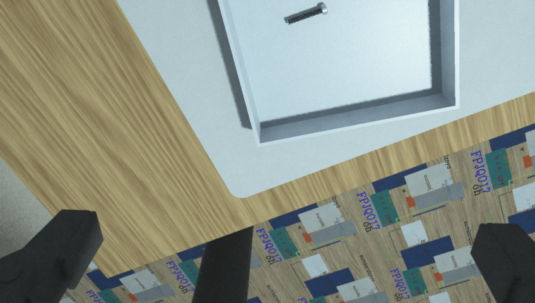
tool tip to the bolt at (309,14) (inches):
12.0
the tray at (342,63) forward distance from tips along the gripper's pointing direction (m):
0.311
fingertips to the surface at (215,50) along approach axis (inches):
12.2
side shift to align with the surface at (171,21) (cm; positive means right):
-11.3
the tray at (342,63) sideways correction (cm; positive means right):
5.4
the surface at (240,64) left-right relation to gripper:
left
